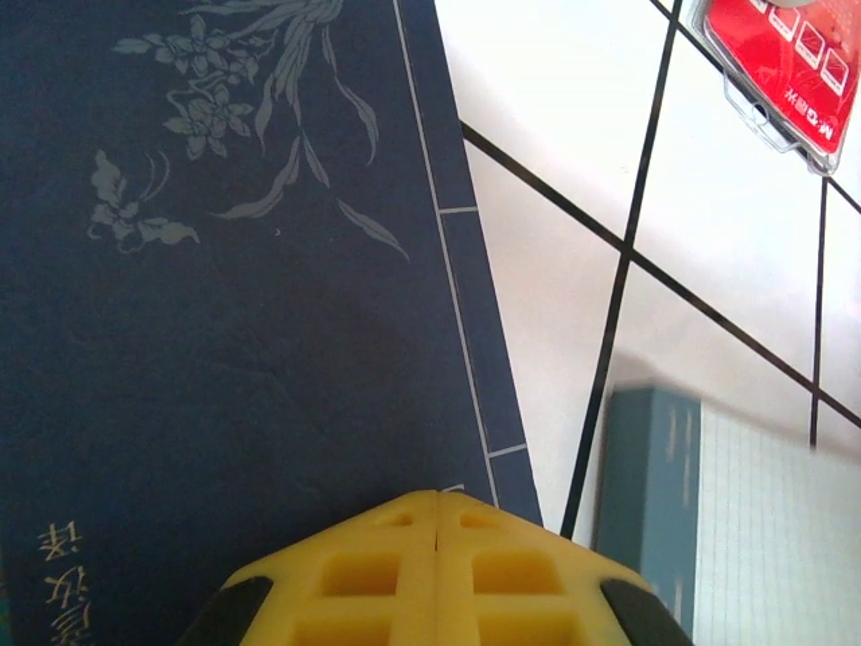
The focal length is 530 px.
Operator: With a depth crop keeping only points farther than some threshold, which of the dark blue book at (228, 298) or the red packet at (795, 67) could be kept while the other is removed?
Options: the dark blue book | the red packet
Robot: the red packet
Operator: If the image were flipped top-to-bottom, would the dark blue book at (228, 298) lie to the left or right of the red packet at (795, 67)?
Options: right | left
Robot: left
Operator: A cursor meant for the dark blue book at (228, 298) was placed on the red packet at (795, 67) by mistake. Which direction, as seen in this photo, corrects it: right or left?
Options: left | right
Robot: left
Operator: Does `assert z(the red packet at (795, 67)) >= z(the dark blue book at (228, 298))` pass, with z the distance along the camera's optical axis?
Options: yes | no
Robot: yes
